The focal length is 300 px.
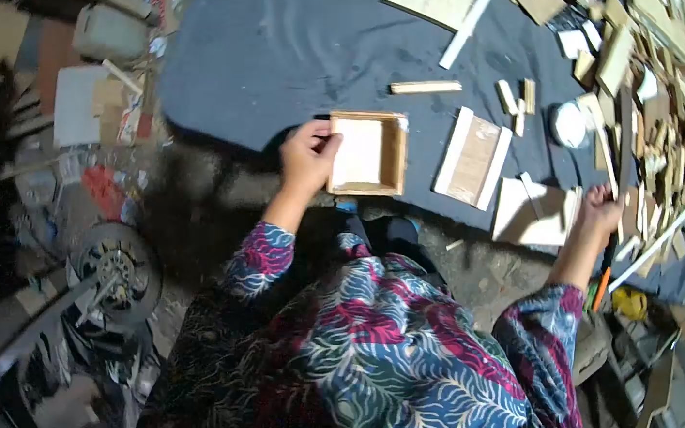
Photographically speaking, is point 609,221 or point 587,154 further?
point 587,154

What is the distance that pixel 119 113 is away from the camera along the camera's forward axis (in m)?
1.216

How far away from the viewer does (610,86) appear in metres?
0.362

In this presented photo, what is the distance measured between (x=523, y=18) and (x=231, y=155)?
1.247 m

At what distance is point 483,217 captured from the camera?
19.63 inches

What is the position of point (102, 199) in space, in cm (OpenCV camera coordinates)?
(-144.9, -6.1, 135.8)

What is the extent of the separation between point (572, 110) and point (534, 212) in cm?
22.1

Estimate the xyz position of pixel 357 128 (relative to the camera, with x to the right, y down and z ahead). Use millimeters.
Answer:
(23, -139, 471)

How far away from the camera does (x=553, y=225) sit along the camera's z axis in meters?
0.491

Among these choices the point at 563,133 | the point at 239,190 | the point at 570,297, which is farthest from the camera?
the point at 239,190

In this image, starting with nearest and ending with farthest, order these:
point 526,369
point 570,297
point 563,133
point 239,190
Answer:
point 526,369, point 570,297, point 563,133, point 239,190

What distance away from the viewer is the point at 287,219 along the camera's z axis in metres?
0.370

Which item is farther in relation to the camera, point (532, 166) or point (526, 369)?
point (532, 166)

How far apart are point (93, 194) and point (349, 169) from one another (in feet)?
5.807

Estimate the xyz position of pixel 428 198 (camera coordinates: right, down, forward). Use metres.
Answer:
(0.148, -0.026, 0.494)

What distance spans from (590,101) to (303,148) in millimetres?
576

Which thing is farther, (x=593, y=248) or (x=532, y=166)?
(x=532, y=166)

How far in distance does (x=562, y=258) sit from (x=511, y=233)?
158mm

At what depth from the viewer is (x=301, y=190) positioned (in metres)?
0.378

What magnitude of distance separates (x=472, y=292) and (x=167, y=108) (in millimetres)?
1462

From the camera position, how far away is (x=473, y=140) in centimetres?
47.1

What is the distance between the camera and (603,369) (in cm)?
103.6

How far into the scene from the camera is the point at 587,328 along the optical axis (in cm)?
116.2
